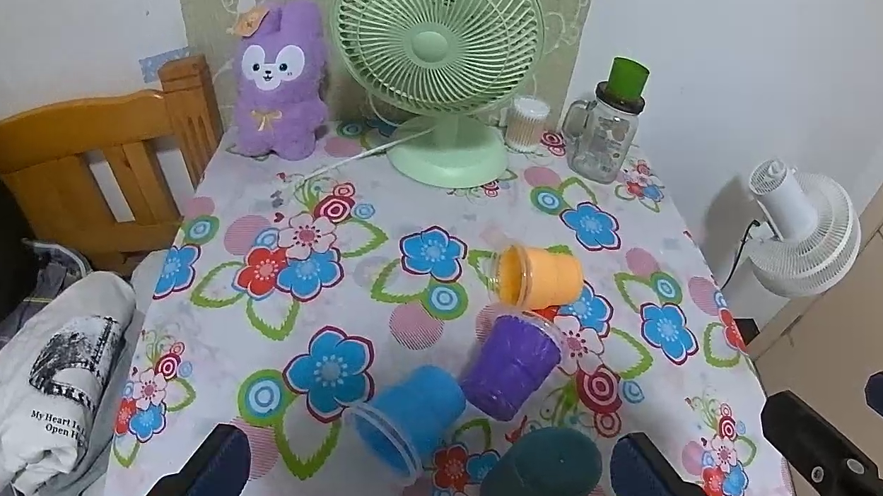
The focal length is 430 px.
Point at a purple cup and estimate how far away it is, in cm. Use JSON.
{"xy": [512, 364], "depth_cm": 34.9}
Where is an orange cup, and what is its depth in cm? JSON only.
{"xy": [541, 276], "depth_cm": 40.4}
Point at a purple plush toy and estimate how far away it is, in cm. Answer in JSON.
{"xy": [281, 80], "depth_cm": 49.5}
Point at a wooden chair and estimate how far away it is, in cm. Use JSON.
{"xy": [92, 165], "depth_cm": 61.5}
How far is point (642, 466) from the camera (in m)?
0.091
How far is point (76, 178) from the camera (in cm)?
60.7
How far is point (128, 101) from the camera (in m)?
0.508
